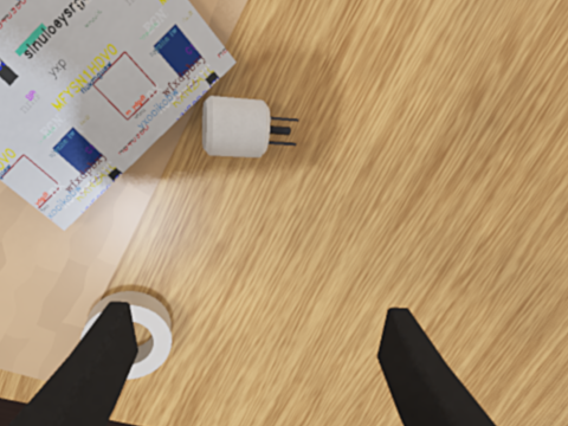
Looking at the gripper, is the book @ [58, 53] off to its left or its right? left
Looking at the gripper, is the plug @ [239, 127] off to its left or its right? left
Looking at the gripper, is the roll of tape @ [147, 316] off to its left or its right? left
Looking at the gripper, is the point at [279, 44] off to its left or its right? right
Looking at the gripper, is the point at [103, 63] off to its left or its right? left
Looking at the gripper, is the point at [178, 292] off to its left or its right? left
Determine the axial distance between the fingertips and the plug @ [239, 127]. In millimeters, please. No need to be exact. around 109 mm
